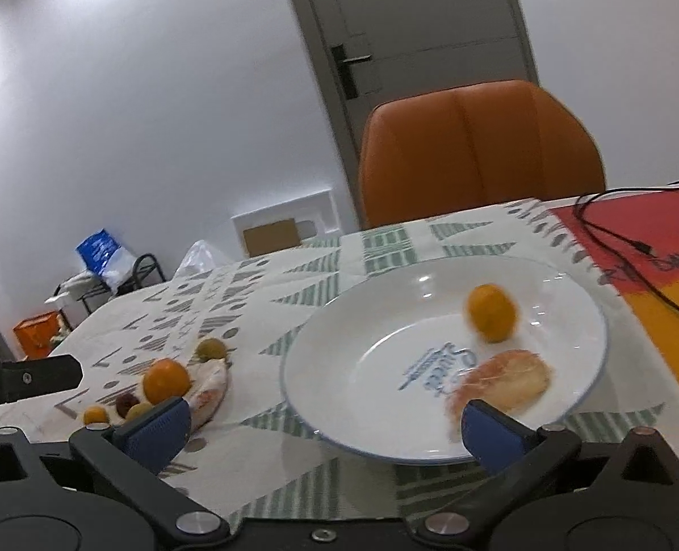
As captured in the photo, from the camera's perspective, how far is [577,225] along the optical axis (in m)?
0.428

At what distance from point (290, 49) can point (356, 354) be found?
1.586 m

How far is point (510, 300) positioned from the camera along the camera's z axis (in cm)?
27.8

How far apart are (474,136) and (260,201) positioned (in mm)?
1214

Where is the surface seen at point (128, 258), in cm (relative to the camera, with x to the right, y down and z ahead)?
(-103.1, -9.4, 189.9)

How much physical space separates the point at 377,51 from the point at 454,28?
0.330m

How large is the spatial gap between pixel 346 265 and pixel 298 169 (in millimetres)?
1366

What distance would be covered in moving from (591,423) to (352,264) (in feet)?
1.036

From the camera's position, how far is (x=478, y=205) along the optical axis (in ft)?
2.583

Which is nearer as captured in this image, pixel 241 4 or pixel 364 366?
pixel 364 366

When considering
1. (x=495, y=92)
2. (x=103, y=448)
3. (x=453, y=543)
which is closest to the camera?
(x=453, y=543)

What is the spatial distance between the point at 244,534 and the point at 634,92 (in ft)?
4.096

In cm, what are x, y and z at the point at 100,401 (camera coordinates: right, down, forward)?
(-23.0, 11.9, 34.9)

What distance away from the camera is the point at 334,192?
178.0 cm

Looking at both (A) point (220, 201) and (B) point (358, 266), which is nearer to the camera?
(B) point (358, 266)

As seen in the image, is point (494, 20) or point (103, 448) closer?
point (103, 448)

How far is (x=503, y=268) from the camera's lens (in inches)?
12.30

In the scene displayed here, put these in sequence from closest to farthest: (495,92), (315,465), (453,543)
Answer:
(453,543), (315,465), (495,92)

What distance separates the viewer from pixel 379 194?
728mm

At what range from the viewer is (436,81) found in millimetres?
1545

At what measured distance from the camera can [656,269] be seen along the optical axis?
0.308m

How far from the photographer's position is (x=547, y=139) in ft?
2.362

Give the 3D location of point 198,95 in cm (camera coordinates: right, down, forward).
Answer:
(-59.7, -78.4, 163.9)
